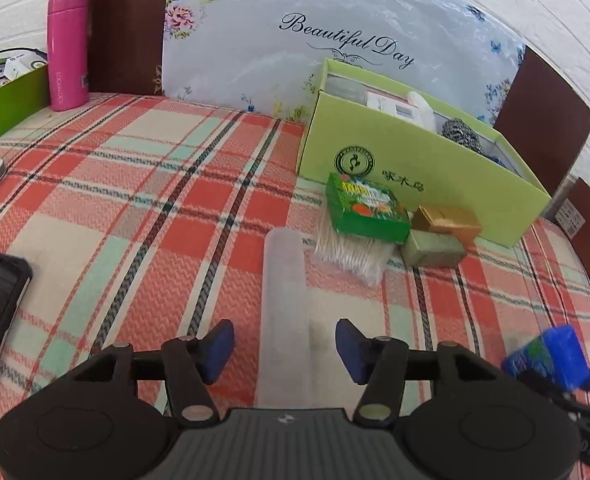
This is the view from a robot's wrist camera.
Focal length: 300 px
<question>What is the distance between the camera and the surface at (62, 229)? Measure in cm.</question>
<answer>17.3 centimeters</answer>
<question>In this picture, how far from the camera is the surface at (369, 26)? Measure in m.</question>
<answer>0.290 meters</answer>
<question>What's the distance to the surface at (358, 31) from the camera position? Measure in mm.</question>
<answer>297 millimeters</answer>
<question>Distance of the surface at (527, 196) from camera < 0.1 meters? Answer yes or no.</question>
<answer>no</answer>
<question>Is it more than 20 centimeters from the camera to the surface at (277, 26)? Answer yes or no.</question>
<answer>yes</answer>
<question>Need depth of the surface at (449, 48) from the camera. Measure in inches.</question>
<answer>11.5 inches</answer>
